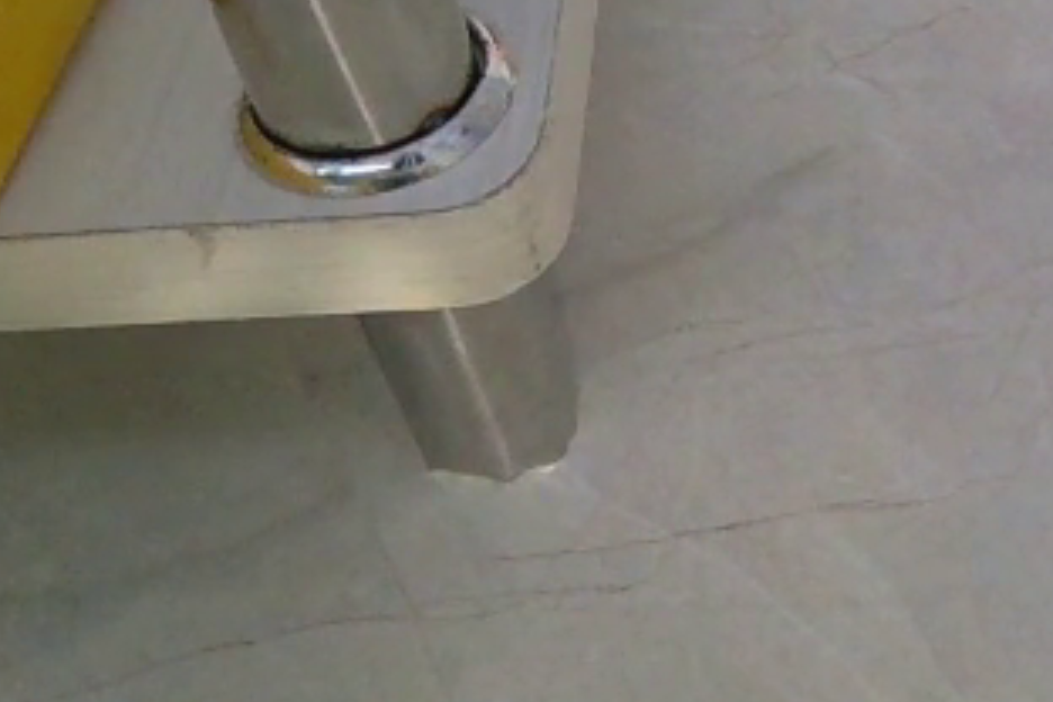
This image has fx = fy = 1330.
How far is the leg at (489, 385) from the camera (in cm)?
18.6
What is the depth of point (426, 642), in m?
0.177
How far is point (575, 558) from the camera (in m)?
0.183
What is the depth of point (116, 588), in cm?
18.7
